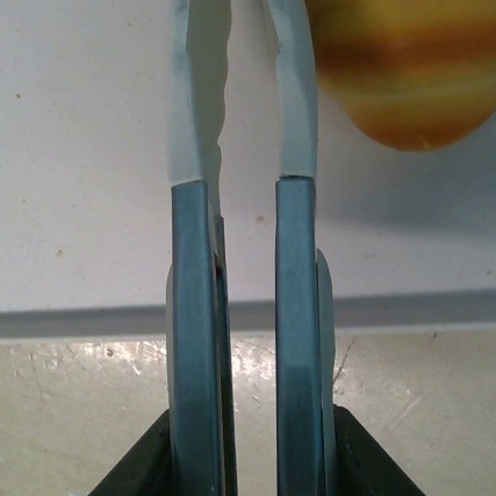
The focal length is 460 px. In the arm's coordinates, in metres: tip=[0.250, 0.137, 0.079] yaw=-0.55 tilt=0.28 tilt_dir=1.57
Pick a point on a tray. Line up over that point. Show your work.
Tray: pixel (51, 174)
Where the gripper would land: (255, 431)
Gap right in the image: about -0.084 m
Gap up in the image: about 0.052 m
Image right, in the arm's axes = (cos(yaw), sin(yaw)) = (cos(-0.55), sin(-0.55)) = (0.853, -0.523)
Image up, in the arm's axes = (-sin(yaw), cos(yaw)) = (0.523, 0.853)
Move = gap right * image right + gap up * image up = -0.084 * (0.853, -0.523) + 0.052 * (0.523, 0.853) = (-0.044, 0.088) m
Target = tip + move = (0.250, 0.137) + (-0.044, 0.088) = (0.206, 0.225) m
Distance to move = sqrt((-0.044)^2 + 0.088^2) = 0.098 m
Already lined up (within 0.02 m)? 0.098 >= 0.02, so no
